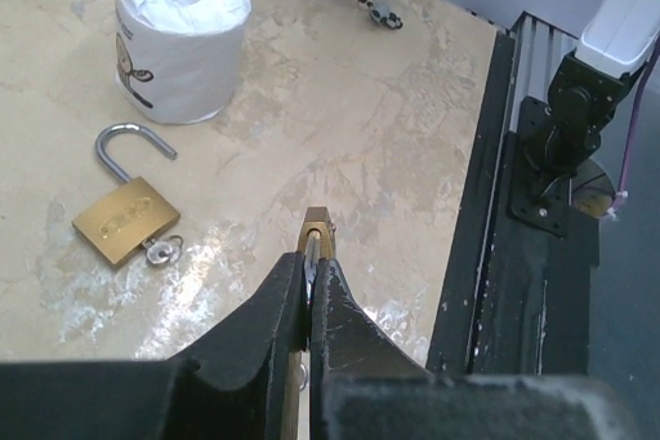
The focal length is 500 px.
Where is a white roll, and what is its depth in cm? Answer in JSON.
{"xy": [182, 12], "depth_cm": 40.1}
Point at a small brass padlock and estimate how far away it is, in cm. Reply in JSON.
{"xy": [125, 222], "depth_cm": 39.7}
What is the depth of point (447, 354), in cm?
43.8
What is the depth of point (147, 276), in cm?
39.6
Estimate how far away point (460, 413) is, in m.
0.032
